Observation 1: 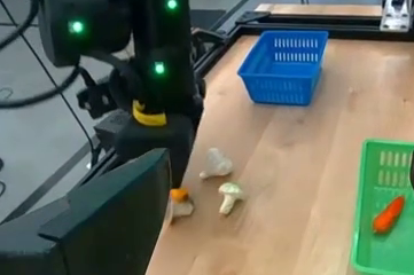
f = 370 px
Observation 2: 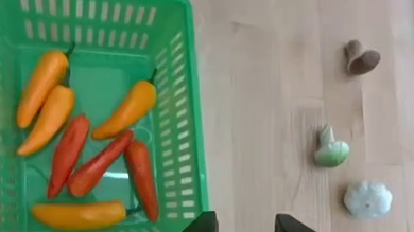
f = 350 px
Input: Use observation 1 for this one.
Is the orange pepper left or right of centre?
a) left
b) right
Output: b
